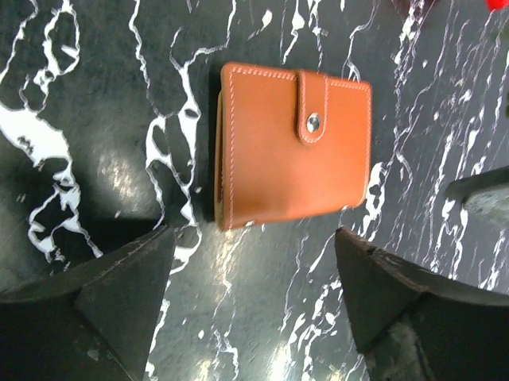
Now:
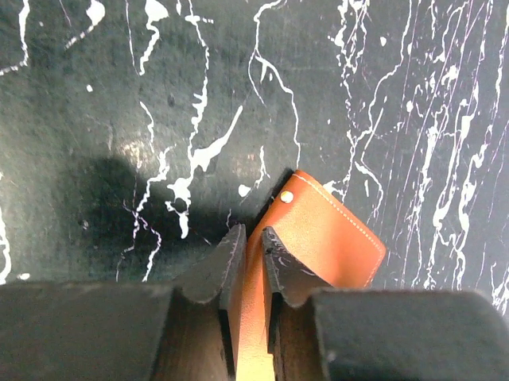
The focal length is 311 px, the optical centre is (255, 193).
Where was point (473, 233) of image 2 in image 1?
[469, 230]
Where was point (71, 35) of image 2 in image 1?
[252, 31]
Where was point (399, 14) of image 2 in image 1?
[436, 46]
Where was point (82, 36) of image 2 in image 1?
[257, 33]
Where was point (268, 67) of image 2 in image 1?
[353, 72]
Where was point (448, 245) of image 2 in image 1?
[450, 235]
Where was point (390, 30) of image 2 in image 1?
[429, 57]
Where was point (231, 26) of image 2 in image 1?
[336, 39]
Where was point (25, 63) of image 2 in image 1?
[226, 46]
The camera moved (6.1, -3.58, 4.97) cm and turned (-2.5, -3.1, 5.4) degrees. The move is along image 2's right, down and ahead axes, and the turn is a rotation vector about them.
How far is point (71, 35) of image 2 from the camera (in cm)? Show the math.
Same point in image 1: (252, 31)
Lens distortion: small
With the camera's turn undone = (252, 31) rotated by (2.5, 3.1, -5.4) degrees = (253, 14)
Disparity in x = 253 - 71 = 182 px
Pixels from centre = 253 - 255 = -2 px
Depth = (focal length * move right - pixels from centre * move ahead) / disparity = (311 * 6.1 - (-2) * 4.97) / 182 = (1897.1 - (-9.94)) / 182 = 1907.04 / 182 = 10.5 cm
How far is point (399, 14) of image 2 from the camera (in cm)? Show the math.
Same point in image 1: (436, 46)
Lens distortion: small
With the camera's turn undone = (436, 46) rotated by (2.5, 3.1, -5.4) degrees = (448, 5)
Disparity in x = 448 - 399 = 49 px
Pixels from centre = 448 - 255 = 193 px
Depth = (focal length * move right - pixels from centre * move ahead) / disparity = (311 * 6.1 - 193 * 4.97) / 49 = (1897.1 - 959.21) / 49 = 937.89 / 49 = 19.1 cm
